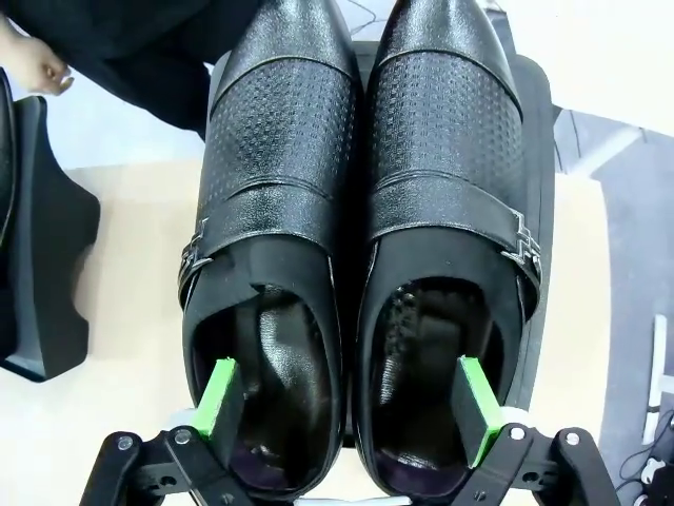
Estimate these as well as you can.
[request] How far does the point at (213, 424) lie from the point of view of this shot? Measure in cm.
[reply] Around 10.5 cm
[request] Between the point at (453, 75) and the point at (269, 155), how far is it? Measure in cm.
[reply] Around 8.5 cm
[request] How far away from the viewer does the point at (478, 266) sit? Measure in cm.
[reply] Around 12.2 cm
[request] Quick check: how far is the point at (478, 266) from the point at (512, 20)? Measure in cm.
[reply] Around 35.8 cm
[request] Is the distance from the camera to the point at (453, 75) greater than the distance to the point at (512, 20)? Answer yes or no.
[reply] No
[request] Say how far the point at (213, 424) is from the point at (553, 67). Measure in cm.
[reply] Around 40.8 cm
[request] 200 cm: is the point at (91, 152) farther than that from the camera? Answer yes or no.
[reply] No
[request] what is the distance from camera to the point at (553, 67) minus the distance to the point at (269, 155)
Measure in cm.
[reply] Around 16.4 cm
